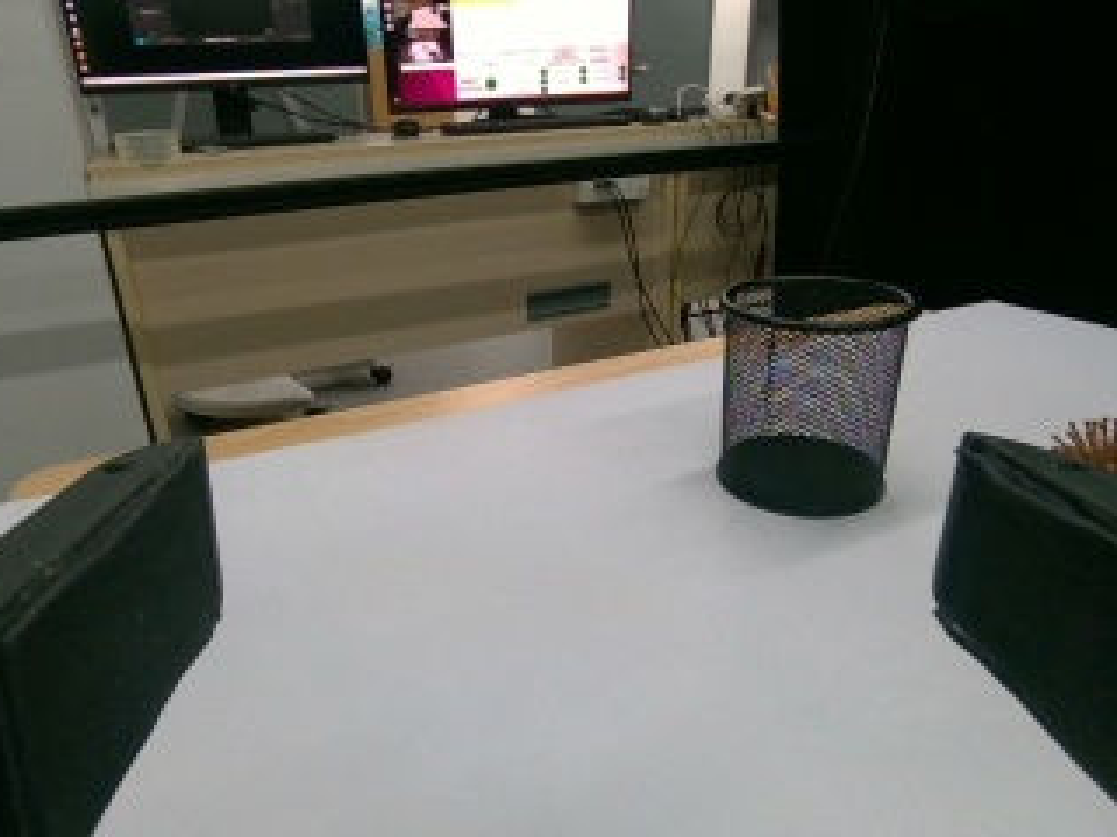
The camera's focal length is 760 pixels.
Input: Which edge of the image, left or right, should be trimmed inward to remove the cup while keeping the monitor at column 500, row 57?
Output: right
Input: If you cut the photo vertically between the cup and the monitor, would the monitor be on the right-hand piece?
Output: no
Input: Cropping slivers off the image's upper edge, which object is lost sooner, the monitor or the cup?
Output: the monitor
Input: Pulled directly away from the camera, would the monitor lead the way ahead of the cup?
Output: yes
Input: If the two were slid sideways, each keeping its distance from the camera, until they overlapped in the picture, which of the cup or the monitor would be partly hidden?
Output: the monitor
